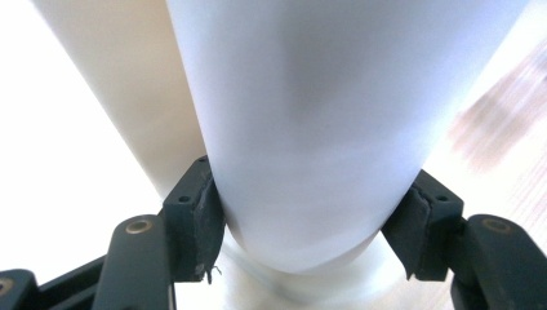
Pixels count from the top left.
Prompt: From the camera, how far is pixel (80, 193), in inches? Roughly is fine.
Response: 6 inches.

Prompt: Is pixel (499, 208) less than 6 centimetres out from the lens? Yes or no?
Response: No.

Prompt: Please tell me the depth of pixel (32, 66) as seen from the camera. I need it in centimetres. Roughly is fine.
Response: 21 centimetres.

